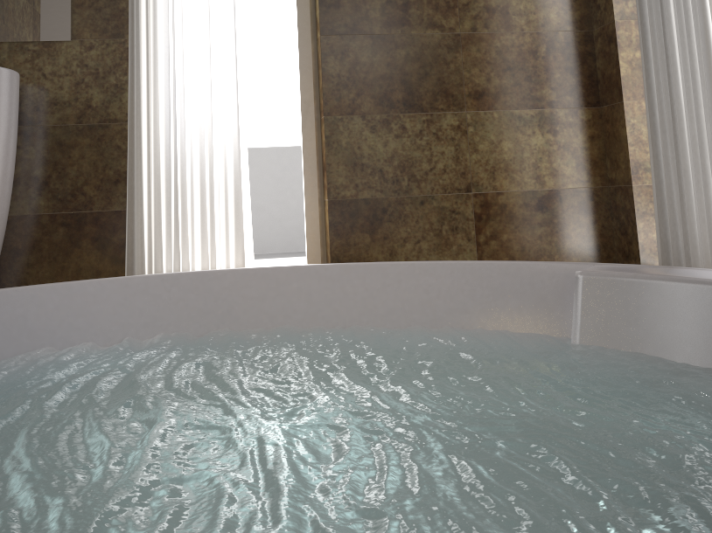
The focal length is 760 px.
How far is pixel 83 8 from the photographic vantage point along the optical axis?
2992 mm

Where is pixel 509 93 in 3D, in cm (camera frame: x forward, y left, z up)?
(333, -69, 76)

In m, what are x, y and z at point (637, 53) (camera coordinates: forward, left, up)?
(3.20, -1.22, 0.91)

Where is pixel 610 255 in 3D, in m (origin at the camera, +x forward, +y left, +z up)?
(3.46, -1.12, 0.06)

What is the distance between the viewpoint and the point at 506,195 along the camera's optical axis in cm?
336

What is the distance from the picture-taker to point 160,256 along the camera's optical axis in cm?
308

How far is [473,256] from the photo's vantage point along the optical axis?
11.0 ft

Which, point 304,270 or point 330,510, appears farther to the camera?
point 304,270

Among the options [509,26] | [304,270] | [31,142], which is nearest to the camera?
[304,270]

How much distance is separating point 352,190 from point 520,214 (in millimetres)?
751

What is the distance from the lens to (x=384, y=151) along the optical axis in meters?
3.25

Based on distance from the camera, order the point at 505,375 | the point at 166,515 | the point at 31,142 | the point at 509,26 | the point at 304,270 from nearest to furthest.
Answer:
the point at 166,515 → the point at 505,375 → the point at 304,270 → the point at 31,142 → the point at 509,26

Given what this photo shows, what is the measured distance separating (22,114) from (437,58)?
5.83ft

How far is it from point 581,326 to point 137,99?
2.15m

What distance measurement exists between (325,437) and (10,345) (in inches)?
34.3

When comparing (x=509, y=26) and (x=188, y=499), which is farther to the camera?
(x=509, y=26)

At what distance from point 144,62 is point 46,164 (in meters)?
0.57

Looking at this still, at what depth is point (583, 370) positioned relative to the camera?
128 centimetres

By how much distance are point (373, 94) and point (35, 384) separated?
7.23 ft

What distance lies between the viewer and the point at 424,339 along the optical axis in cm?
159

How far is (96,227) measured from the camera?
3.08 metres

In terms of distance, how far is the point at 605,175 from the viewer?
11.2 ft
